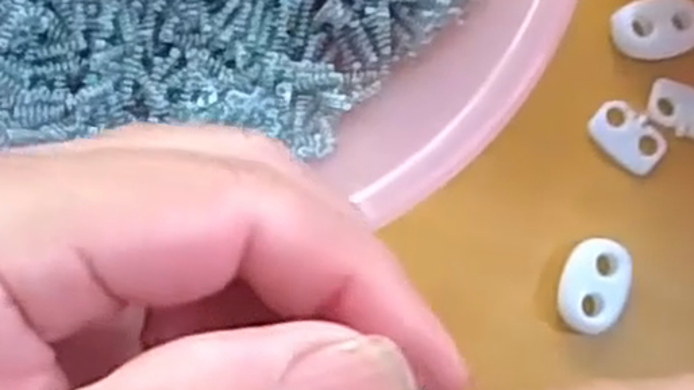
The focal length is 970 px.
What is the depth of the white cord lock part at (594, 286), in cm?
22.6
